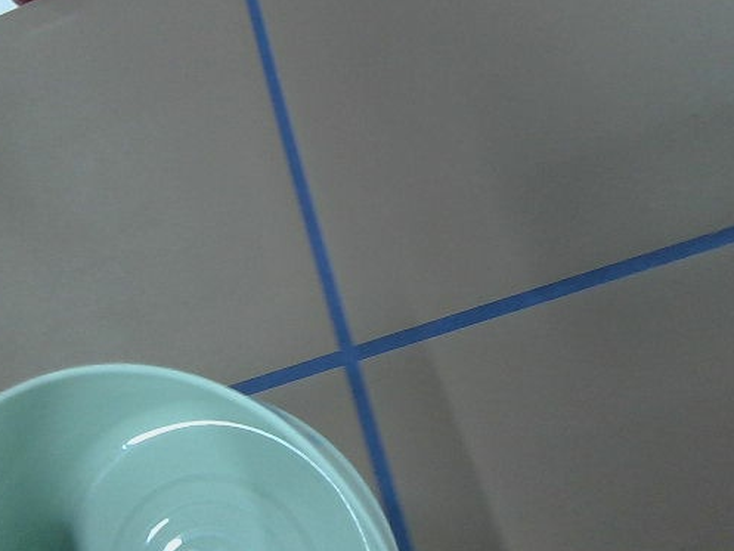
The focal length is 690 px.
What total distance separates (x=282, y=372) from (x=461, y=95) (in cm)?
22.3

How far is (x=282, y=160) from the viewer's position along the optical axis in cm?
48.7

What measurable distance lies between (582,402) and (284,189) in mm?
239

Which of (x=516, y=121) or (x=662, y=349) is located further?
(x=516, y=121)

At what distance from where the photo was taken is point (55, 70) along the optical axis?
0.565 meters

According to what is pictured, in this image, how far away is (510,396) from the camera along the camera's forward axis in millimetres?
402

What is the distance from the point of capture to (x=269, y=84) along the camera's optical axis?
1.674ft

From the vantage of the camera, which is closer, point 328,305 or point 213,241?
point 328,305

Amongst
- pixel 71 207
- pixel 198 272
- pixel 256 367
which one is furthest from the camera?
pixel 71 207

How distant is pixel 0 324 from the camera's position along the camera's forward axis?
1.642 feet

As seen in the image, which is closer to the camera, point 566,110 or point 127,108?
point 566,110

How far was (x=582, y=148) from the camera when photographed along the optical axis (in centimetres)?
43.8

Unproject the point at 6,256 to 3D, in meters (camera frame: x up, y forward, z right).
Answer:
(0.015, 0.518, -0.273)

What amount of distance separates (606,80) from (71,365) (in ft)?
1.345

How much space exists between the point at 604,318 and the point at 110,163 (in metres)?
0.373

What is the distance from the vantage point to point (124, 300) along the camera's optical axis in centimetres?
48.2

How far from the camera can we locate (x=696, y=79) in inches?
17.12

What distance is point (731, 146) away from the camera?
416 millimetres

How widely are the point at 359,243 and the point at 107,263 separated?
188mm

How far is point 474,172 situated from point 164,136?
23.8 centimetres

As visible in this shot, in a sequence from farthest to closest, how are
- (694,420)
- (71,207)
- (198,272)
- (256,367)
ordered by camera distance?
(71,207), (198,272), (256,367), (694,420)

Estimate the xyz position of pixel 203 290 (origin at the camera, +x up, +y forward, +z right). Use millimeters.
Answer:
(-10, 470, -112)

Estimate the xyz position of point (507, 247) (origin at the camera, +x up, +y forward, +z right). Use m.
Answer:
(0.018, 0.430, 0.087)
